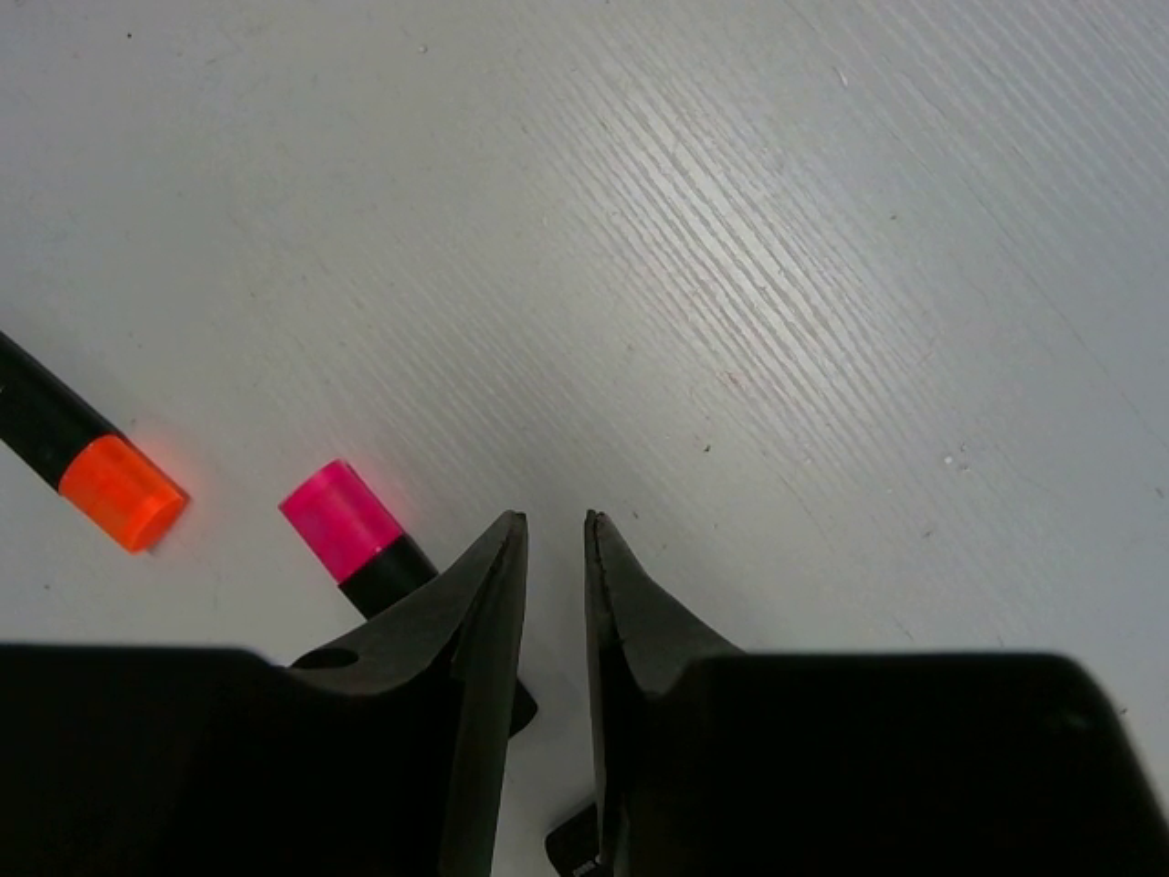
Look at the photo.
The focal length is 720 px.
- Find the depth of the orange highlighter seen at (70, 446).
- Its depth is about 23.2 cm.
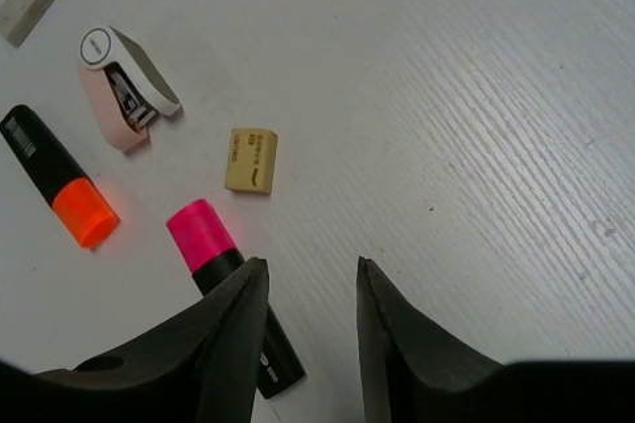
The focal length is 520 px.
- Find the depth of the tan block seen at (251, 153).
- Its depth is about 26.6 cm.
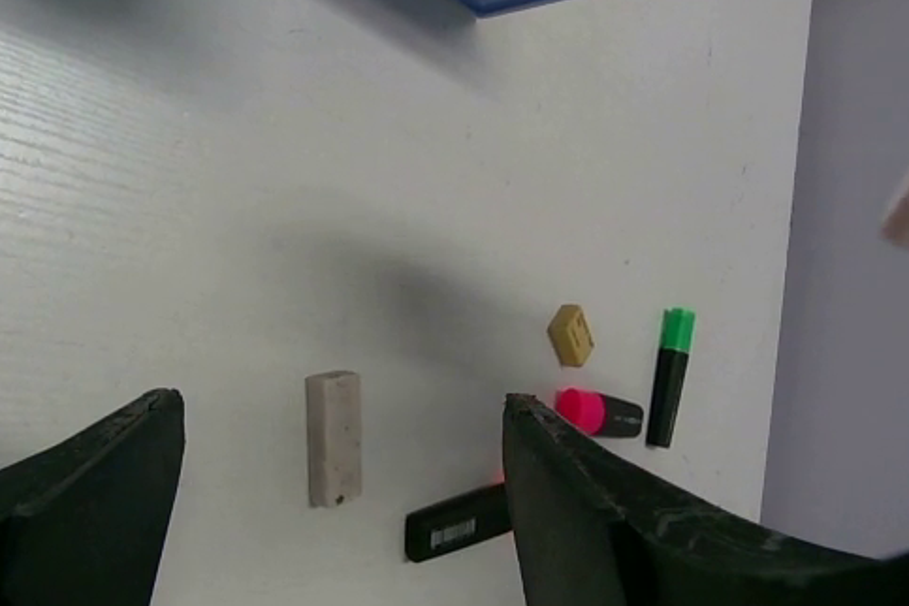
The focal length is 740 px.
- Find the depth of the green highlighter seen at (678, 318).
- Its depth is about 55.4 cm.
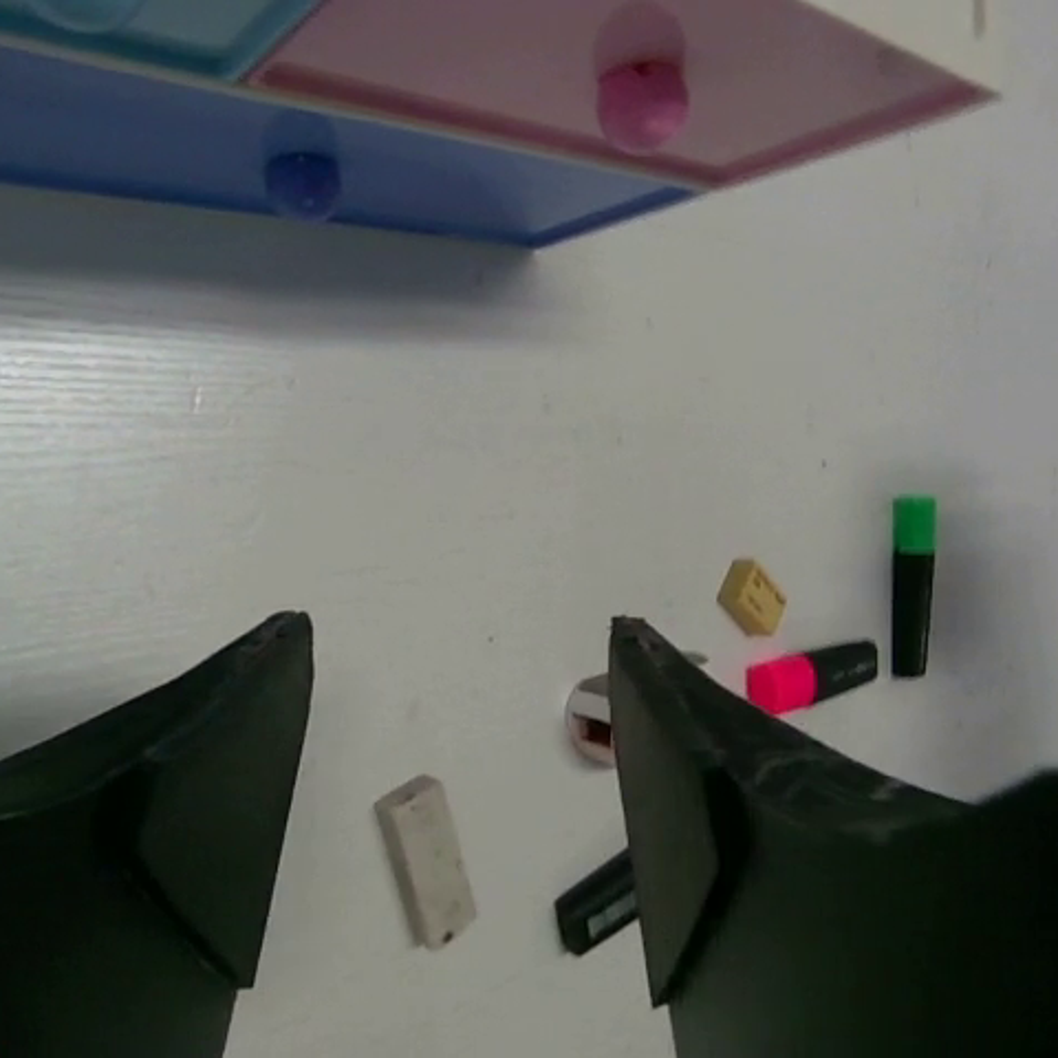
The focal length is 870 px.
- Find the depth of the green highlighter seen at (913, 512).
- Its depth is about 49.1 cm.
